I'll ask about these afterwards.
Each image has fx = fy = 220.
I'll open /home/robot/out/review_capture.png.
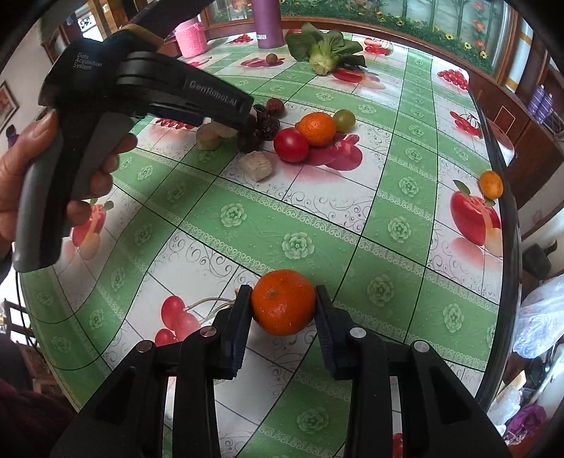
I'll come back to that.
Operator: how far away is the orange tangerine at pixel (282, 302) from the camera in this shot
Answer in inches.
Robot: approx. 3.7 inches
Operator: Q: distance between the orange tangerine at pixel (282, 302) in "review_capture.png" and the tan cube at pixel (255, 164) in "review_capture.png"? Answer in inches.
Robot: approx. 4.4 inches
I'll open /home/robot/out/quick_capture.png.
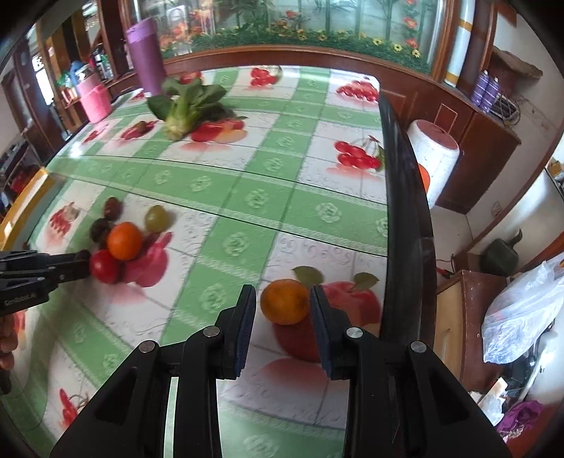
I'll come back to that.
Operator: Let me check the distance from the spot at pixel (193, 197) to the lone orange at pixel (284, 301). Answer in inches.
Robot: approx. 5.7 inches
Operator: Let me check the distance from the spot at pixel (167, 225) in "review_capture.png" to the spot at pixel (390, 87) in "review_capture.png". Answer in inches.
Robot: approx. 14.4 inches
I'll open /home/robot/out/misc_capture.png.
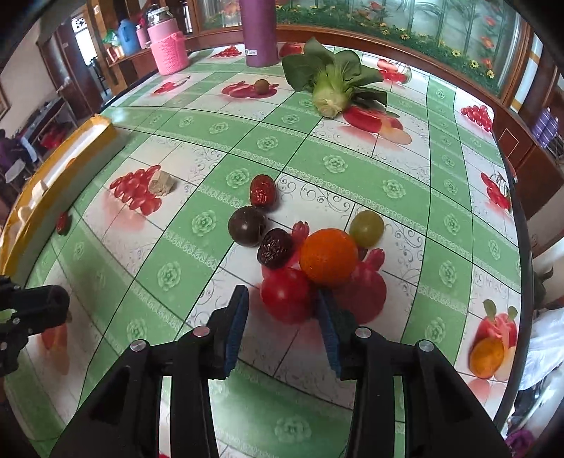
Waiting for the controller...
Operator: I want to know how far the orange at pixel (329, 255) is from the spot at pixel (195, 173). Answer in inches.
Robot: approx. 5.7 inches
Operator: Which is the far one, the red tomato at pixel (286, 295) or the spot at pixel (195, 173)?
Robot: the spot at pixel (195, 173)
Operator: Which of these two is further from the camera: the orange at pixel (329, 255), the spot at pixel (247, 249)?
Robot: the spot at pixel (247, 249)
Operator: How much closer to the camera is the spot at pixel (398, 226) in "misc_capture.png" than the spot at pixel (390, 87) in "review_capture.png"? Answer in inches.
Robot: 3.9 inches
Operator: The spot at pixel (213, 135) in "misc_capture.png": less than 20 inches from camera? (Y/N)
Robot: Y
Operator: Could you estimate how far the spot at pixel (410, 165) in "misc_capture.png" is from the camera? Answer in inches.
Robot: approx. 7.3 inches
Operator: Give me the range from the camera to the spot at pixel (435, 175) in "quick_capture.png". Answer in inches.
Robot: approx. 30.2 inches
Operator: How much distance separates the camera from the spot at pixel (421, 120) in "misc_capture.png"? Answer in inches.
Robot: approx. 9.0 inches
